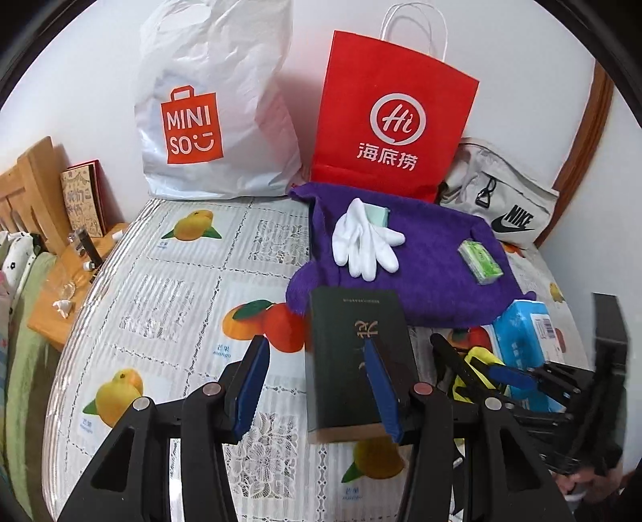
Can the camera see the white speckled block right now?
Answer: no
Report the depth value at the dark book at column 357, row 357.
Answer: 6.4 in
